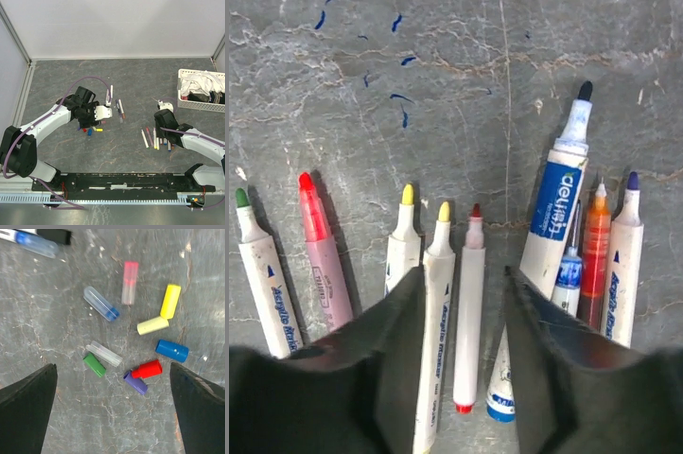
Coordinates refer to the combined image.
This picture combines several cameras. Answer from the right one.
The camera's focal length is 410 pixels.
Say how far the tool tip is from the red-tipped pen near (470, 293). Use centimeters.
1.9 cm
